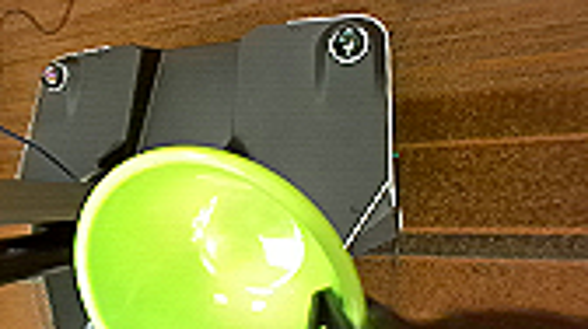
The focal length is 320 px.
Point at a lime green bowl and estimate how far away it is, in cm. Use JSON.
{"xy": [211, 250], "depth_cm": 15.5}
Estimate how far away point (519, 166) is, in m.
0.622
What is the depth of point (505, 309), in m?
0.607
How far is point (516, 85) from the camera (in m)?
0.636
